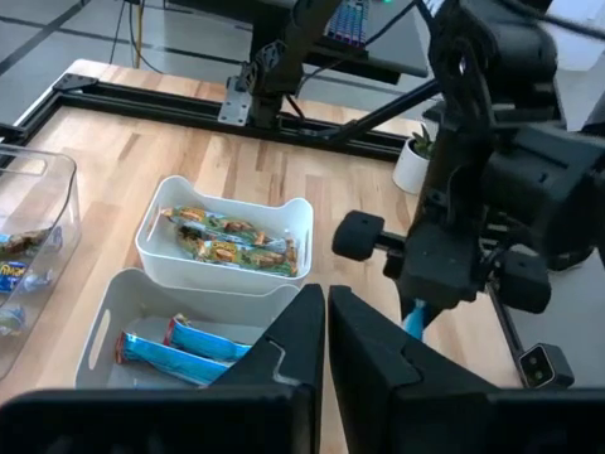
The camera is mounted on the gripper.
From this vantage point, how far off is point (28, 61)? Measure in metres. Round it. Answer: 2.37 m.
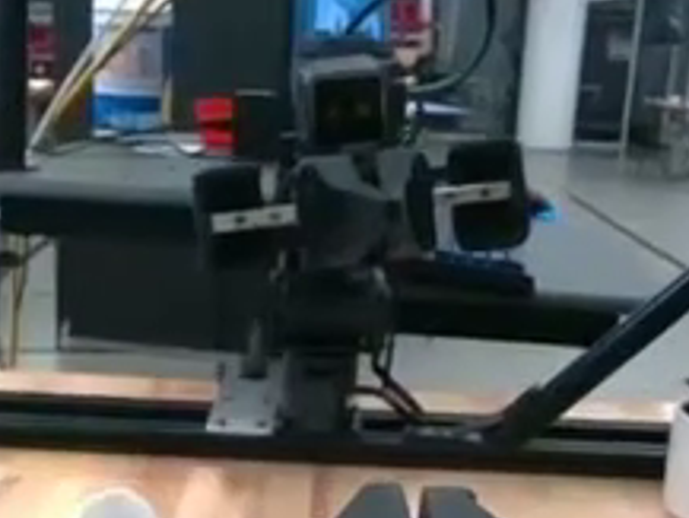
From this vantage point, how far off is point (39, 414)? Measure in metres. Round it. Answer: 0.64 m.
